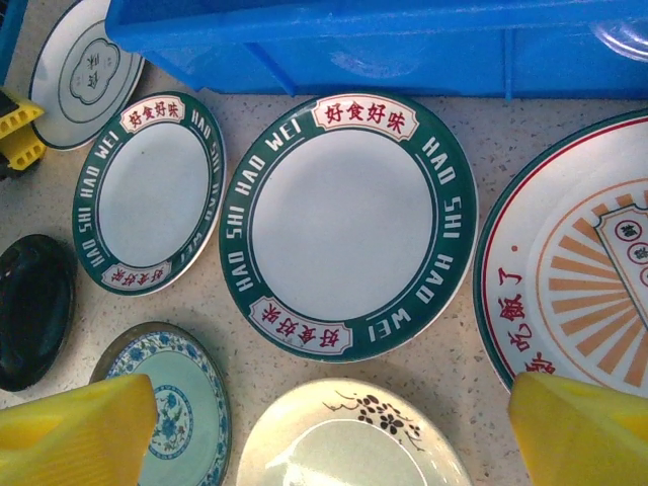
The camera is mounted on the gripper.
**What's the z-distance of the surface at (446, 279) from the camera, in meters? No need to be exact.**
Approximately 0.22 m.

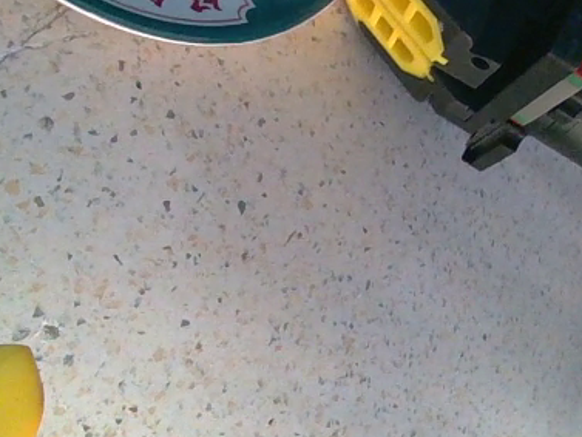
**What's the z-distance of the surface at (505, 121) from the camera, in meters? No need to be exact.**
Approximately 0.19 m.

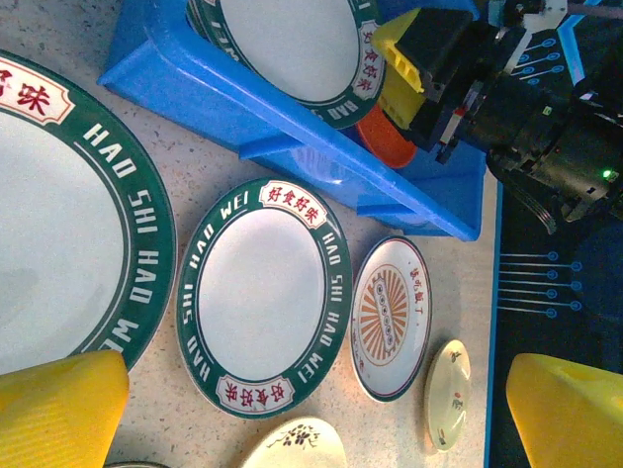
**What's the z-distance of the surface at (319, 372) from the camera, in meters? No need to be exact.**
Approximately 0.33 m.

